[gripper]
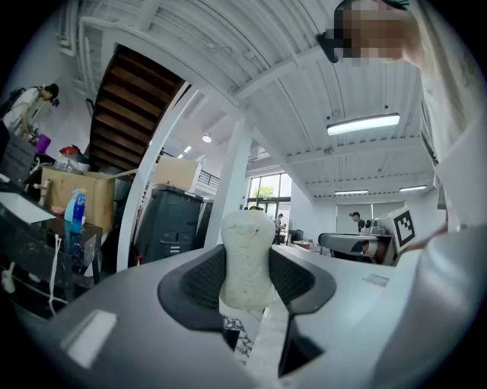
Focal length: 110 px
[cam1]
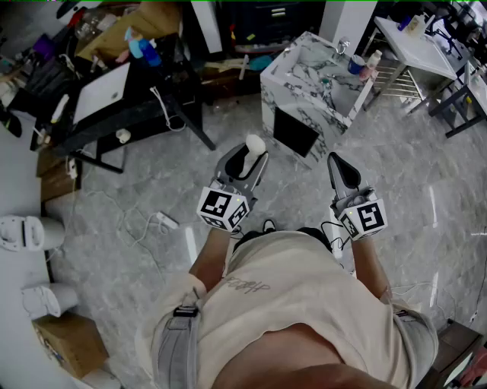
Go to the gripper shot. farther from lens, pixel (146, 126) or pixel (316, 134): Pixel (316, 134).
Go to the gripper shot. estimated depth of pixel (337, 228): 429 cm.
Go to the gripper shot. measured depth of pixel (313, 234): 477 cm.
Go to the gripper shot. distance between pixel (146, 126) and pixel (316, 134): 291 cm.
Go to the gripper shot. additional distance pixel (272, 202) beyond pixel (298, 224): 140 cm.
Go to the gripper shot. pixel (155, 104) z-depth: 122 cm.
